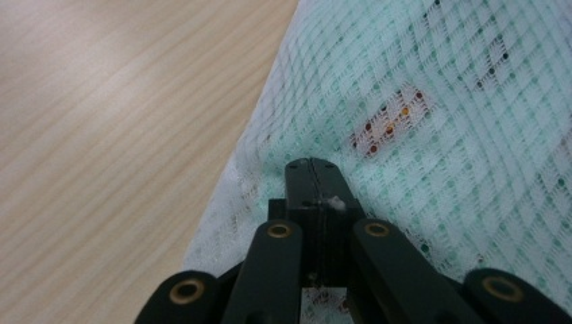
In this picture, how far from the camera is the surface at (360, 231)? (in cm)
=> Estimated at 7.0 cm.
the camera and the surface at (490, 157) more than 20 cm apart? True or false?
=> False.
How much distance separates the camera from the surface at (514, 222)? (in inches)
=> 3.8 in from the camera.
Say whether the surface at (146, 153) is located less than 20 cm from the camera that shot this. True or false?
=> True.
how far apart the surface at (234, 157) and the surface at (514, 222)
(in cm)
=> 10.4 cm
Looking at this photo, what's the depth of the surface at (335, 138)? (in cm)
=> 12.1 cm, roughly.
